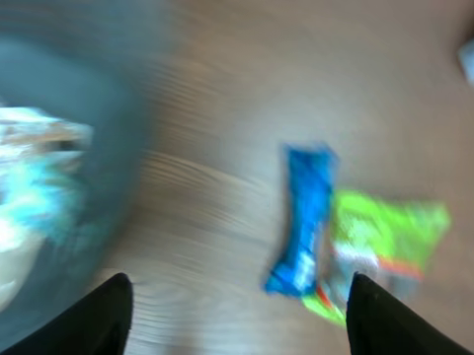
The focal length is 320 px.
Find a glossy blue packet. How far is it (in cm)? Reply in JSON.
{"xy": [312, 163], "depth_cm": 39.2}
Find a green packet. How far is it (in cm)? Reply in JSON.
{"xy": [387, 233], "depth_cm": 39.1}
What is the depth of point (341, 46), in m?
0.407
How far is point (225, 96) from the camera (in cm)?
40.4
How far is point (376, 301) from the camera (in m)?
0.075
